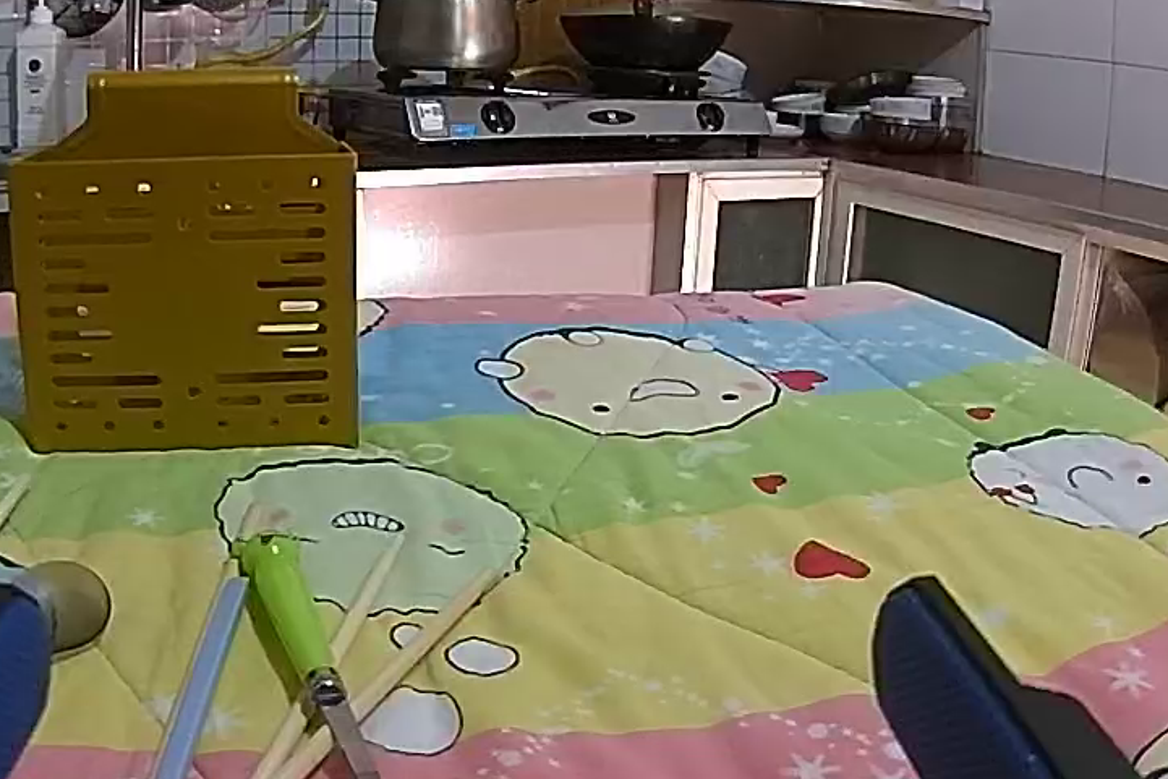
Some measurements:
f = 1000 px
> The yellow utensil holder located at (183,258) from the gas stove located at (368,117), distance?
Approximately 1192 millimeters.
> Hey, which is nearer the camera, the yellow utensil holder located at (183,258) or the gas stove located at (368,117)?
The yellow utensil holder.
